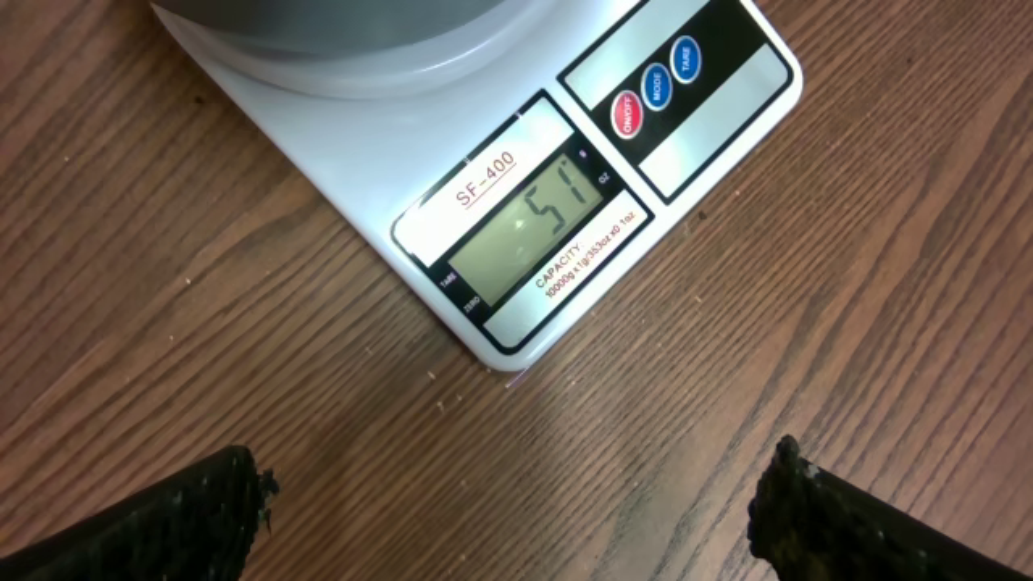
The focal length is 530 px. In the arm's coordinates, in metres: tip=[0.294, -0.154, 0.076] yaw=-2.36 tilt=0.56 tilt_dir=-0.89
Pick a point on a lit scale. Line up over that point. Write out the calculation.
Lit scale: pixel (533, 228)
Where the gripper would land: (500, 415)
Gap right in the picture: about 0.009 m
Gap up in the picture: about 0.060 m
Picture right, in the arm's axes = (cos(yaw), sin(yaw)) = (cos(-2.36), sin(-2.36)) = (-0.710, -0.704)
Picture up, in the arm's axes = (-sin(yaw), cos(yaw)) = (0.704, -0.710)
Move = gap right * picture right + gap up * picture up = 0.009 * (-0.710, -0.704) + 0.060 * (0.704, -0.710) = (0.036, -0.049) m
Target = tip + move = (0.294, -0.154) + (0.036, -0.049) = (0.330, -0.203) m
Distance to move = sqrt(0.036^2 + (-0.049)^2) = 0.061 m
Lined up before the move (within 0.02 m)? 0.061 >= 0.02, so no
